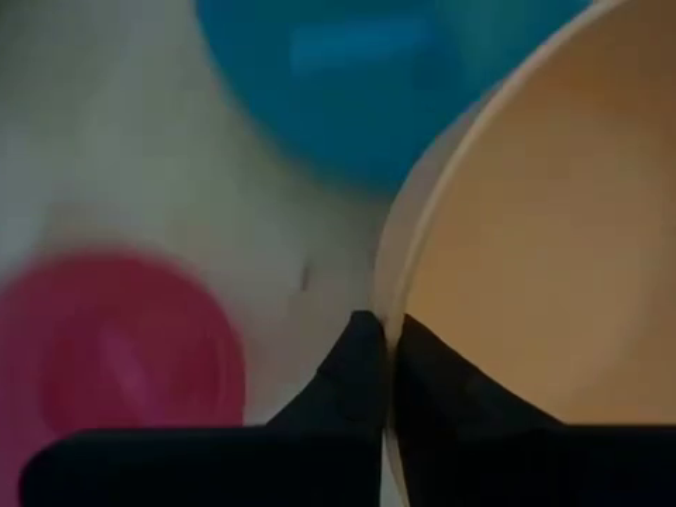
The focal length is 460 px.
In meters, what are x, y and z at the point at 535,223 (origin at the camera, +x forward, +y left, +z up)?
(0.132, -0.058, 0.009)

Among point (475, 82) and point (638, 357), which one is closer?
point (638, 357)

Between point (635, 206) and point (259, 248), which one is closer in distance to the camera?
point (635, 206)

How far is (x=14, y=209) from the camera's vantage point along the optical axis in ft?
0.762

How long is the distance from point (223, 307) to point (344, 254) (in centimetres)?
7.0

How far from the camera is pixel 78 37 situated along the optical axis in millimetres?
248

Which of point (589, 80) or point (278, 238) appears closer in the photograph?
point (589, 80)

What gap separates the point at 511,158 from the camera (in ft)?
0.399

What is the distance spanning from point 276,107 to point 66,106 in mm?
111

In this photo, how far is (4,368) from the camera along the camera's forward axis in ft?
0.713

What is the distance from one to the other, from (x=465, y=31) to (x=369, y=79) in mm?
69

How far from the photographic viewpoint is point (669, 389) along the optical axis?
0.458ft

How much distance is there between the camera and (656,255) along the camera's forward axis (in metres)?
0.143

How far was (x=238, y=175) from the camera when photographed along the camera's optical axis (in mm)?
249

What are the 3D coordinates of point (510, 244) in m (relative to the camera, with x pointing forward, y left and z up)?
(0.131, -0.050, 0.003)

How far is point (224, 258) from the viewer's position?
0.242 metres

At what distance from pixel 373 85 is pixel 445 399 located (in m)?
0.210

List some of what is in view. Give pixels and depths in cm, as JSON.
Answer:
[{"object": "small red bowl", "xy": [85, 369], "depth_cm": 22.2}]
